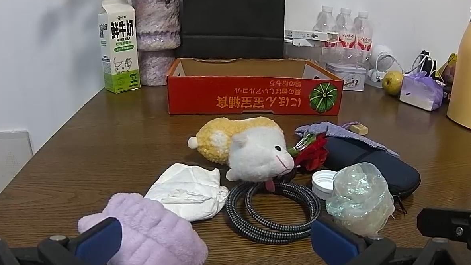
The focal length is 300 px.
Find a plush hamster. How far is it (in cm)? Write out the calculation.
Pixel: (258, 156)
Edge pixels: (229, 154), (290, 154)
Size in pixels = 290 - 229 = 61 px
Actual size ≈ 5.8 cm
Distance = focal length * actual size / size in pixels = 300 * 5.8 / 61 = 28.5 cm
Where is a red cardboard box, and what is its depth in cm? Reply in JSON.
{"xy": [214, 86], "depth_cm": 50.8}
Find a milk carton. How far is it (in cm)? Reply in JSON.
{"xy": [117, 23], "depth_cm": 62.0}
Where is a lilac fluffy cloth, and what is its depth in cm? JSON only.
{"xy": [161, 248], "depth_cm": 17.9}
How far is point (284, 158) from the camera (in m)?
0.27
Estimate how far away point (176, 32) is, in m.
0.70
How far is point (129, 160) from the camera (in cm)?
37.9
